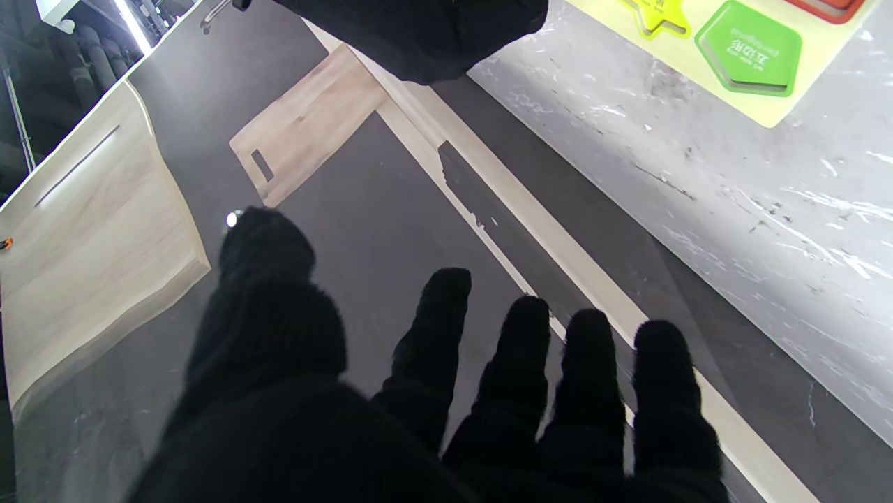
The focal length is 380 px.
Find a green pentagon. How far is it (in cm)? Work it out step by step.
Pixel: (749, 49)
Opposite edges: (701, 29), (795, 78)
Apparent span = sqrt((795 - 701)^2 + (78 - 29)^2) = 106 px
Physical span ≈ 4.6 cm
Depth = focal length * physical span / apparent span = 380 * 4.6 / 106 = 16.5 cm
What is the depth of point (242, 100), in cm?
74.8
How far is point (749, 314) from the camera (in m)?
0.395
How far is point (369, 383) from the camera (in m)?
0.559
